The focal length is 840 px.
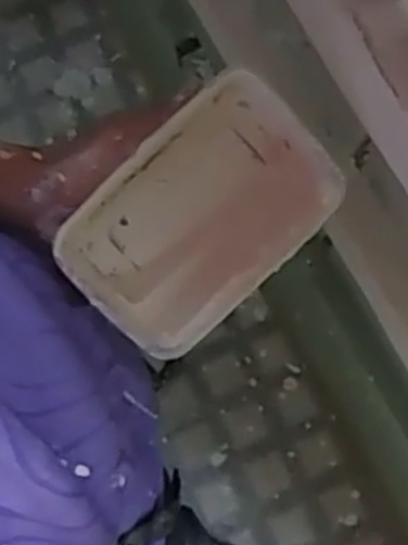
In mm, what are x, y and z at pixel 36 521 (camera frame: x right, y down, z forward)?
(-90, 134, 459)

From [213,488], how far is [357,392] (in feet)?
1.014

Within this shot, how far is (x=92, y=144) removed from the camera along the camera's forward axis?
0.515m

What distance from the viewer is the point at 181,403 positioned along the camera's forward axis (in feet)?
5.026

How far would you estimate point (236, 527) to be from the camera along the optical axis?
146.7 centimetres

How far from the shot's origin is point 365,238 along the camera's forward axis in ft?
2.502

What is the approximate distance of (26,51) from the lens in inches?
64.98

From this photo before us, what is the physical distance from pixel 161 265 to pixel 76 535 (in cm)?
17.7

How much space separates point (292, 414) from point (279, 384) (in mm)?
58

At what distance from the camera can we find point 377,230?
748 millimetres

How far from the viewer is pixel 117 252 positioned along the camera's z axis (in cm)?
55.4

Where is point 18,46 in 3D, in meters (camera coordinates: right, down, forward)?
(-0.363, -0.446, 1.658)

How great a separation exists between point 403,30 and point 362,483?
1107 millimetres

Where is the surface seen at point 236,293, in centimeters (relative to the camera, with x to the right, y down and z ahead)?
(2.1, 1.4, 54.1)

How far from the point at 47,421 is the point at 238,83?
235mm

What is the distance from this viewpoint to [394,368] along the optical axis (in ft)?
3.244

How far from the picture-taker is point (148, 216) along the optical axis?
55.2cm
